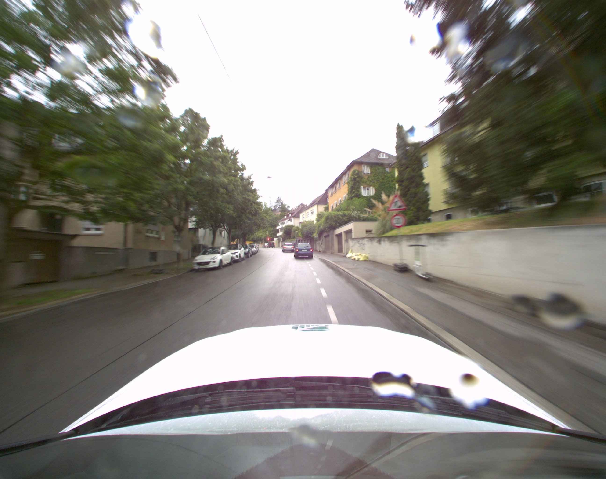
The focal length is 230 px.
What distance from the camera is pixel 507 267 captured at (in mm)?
4950

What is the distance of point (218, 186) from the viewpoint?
556 inches

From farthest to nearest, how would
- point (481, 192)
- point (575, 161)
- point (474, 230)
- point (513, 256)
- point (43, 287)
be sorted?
1. point (43, 287)
2. point (474, 230)
3. point (481, 192)
4. point (513, 256)
5. point (575, 161)

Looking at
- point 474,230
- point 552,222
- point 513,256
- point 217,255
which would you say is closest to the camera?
point 552,222

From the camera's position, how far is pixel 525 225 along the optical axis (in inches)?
191

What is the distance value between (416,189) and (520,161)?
14.4m

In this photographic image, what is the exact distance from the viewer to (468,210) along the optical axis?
244 inches

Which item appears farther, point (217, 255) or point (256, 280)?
point (217, 255)

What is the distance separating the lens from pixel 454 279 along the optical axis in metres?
6.77

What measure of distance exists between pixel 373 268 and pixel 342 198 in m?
30.3

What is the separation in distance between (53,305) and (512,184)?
12.2 metres

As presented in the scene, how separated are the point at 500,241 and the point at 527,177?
4.70 feet

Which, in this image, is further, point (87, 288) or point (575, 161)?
point (87, 288)

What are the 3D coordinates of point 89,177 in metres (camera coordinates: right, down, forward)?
(-9.24, -2.52, 9.60)

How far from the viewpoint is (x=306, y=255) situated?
20.6 metres

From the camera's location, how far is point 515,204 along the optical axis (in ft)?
16.4

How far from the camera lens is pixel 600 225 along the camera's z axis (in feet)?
11.1

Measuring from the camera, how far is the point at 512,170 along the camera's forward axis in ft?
15.7

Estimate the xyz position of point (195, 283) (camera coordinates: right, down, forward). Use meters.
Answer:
(-4.56, 1.81, 9.22)

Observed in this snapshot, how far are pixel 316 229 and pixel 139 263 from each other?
82.8 ft

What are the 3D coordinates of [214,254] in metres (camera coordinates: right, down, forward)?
(-6.07, 1.04, 14.86)

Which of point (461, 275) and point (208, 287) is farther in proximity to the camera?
point (208, 287)

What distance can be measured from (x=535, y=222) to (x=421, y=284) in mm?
2925
